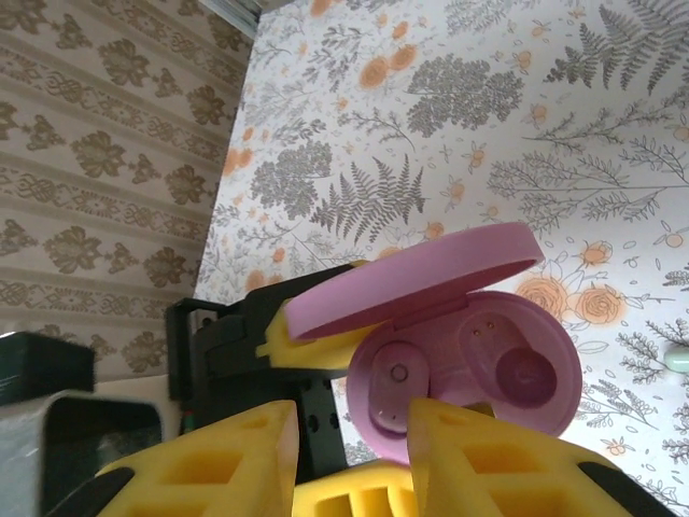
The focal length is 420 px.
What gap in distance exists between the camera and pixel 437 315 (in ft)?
0.36

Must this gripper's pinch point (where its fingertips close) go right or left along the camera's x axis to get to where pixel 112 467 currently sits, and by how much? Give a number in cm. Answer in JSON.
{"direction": "left", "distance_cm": 3.8}

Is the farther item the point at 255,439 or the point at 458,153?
the point at 458,153

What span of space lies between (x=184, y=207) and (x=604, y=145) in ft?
2.00

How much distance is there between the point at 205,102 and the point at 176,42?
3.87 inches

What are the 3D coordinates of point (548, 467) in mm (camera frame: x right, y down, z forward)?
(30, 31, 62)

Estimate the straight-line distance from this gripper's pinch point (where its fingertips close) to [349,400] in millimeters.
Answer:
22

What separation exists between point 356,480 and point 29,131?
639 millimetres

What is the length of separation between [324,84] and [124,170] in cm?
33.1

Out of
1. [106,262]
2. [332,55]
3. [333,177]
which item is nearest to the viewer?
[333,177]

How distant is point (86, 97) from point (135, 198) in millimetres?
152

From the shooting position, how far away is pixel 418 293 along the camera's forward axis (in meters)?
0.08

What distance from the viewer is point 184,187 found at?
70.4 centimetres

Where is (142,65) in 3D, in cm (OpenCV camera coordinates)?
(-31.2, -29.4, 63.4)

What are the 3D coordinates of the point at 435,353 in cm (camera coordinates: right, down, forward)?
(2.3, 2.5, 10.8)

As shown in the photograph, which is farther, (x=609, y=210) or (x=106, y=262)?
(x=106, y=262)

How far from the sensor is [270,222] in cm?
57.0

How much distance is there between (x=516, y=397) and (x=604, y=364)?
24.7 cm

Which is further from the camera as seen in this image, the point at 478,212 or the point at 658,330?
the point at 478,212

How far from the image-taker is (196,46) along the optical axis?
0.69m

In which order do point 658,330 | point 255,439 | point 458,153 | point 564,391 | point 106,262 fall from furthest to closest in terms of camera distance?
point 106,262 → point 458,153 → point 658,330 → point 564,391 → point 255,439

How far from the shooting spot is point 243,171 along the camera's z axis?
633 mm

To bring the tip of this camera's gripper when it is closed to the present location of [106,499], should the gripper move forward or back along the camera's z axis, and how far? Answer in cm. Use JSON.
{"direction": "back", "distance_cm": 3.7}

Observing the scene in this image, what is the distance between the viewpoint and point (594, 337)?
0.30 m

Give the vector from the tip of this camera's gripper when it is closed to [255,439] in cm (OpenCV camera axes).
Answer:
(-1.7, -0.4, -2.1)

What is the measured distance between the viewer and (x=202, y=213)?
28.93 inches

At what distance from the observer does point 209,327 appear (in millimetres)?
137
